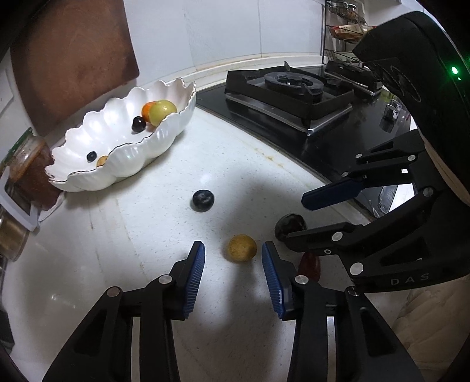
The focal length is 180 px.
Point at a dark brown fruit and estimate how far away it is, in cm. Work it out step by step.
Position in the image: (290, 224)
Endpoints: (274, 233), (303, 218)
Span in pixels = √((303 - 274)² + (233 - 218)²) = 33 px
Real span ≈ 2.7 cm
Distance from the camera = focal length × real span / span in pixels = 180 × 2.7 / 33 = 14.7 cm
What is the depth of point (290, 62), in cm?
52.5
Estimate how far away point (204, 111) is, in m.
0.31
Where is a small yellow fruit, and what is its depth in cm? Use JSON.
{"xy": [242, 247], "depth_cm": 13.6}
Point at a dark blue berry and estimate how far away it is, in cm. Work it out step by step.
Position in the image: (203, 200)
Endpoints: (191, 200), (214, 200)
Span in pixels = 214 - 191 = 23 px
Real span ≈ 2.3 cm
Distance from the camera = focal length × real span / span in pixels = 180 × 2.3 / 23 = 18.0 cm
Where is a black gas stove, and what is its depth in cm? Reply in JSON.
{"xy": [293, 91], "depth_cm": 25.2}
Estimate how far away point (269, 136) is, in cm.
23.9
